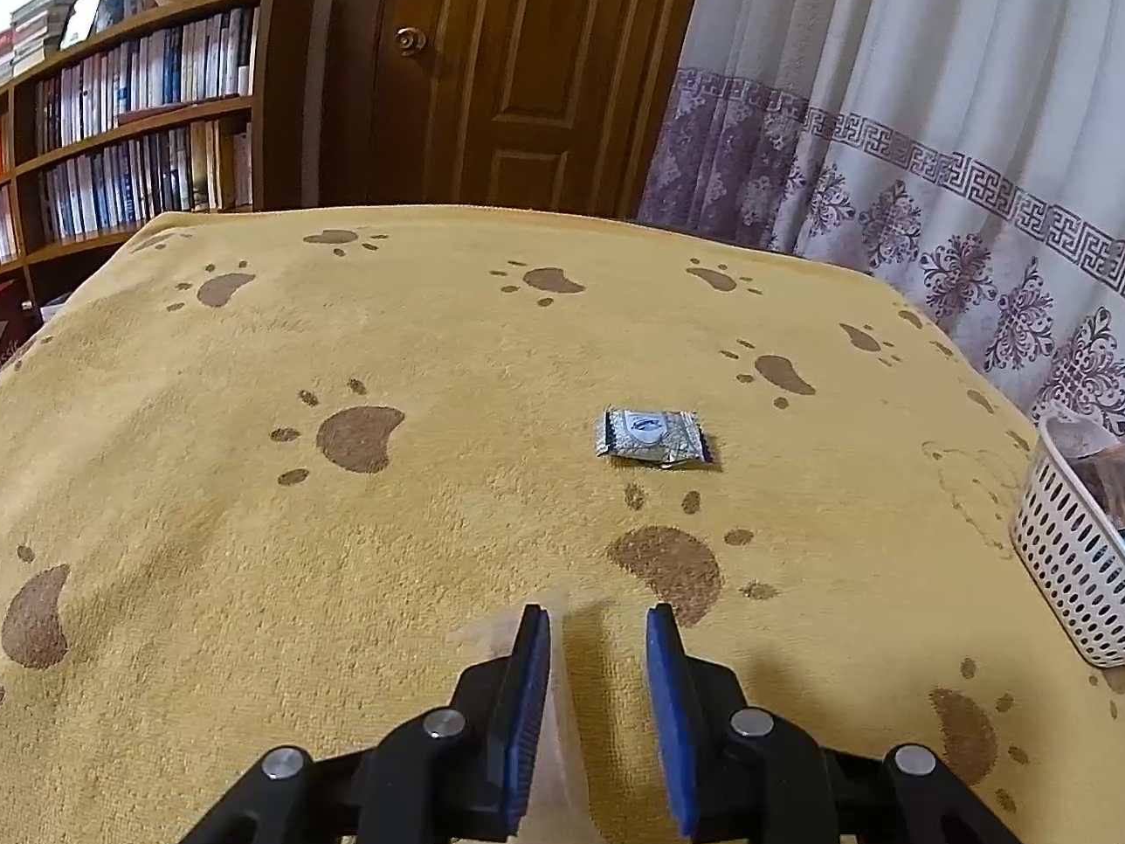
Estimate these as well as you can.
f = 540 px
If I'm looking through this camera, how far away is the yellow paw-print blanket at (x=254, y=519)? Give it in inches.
6.8 in
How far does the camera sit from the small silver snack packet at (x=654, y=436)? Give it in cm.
22.9 cm
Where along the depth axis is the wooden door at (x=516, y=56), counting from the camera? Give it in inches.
36.4 in
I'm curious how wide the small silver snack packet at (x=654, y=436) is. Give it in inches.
1.0 in
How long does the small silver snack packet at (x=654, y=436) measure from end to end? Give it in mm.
50 mm
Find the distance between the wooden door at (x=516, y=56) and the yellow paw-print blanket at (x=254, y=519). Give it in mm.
1236 mm
